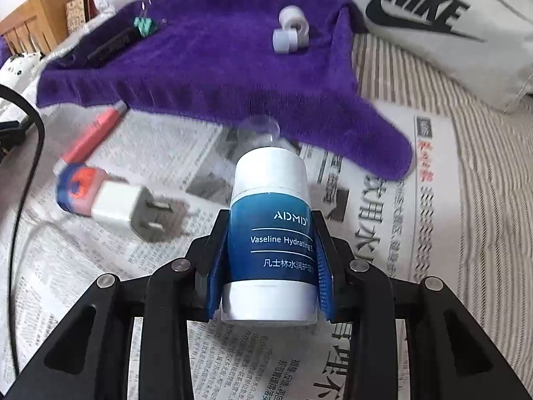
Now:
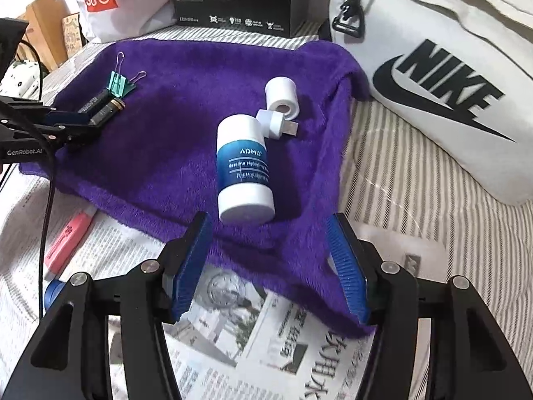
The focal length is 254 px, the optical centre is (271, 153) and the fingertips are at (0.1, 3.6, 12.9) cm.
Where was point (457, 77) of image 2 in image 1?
out of view
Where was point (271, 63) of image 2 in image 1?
[281, 3]
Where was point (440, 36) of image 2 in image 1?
out of view
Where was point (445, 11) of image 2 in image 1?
out of view
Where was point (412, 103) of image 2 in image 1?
[399, 25]
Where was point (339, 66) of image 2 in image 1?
[338, 0]
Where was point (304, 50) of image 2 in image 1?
out of view
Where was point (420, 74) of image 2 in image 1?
[402, 0]
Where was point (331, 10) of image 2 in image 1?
out of view
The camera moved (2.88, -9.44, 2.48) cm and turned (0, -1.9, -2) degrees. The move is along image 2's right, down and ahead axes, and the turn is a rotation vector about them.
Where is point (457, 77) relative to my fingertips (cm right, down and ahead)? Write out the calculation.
Same point in image 1: out of view, so can't triangulate
Depth by eye: about 15.8 cm
Right of the camera: about 15.1 cm
Down from the camera: about -6.2 cm
Offset = (right, down, depth) - fingertips = (15.1, -6.2, 15.8) - (0.1, 3.6, 12.9) = (15.0, -9.8, 2.9) cm
Between the fingers? no
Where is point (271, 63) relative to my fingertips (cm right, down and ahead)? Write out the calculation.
Same point in image 1: (281, 3)
Lens distortion: too large to triangulate
Depth by eye: about 25.7 cm
Right of the camera: about 0.0 cm
Down from the camera: about -9.5 cm
Offset = (right, down, depth) - fingertips = (0.0, -9.5, 25.7) - (0.1, 3.6, 12.9) = (-0.1, -13.1, 12.8) cm
Between the fingers? no
